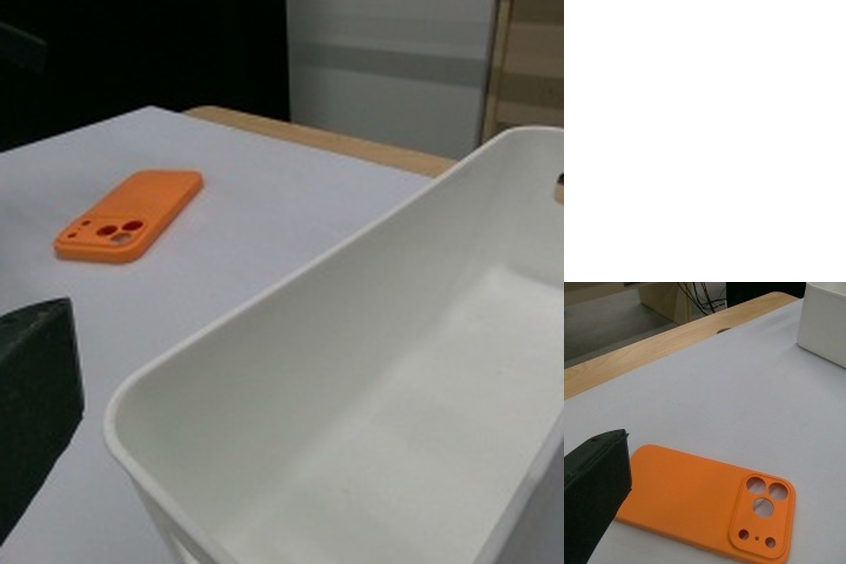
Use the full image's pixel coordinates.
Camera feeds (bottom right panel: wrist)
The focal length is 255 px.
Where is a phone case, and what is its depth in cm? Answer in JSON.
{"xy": [710, 509], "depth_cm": 20.2}
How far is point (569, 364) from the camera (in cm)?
135.3
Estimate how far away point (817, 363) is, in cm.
37.2
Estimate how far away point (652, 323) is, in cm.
169.8
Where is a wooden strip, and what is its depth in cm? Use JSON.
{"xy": [593, 370], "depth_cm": 37.5}
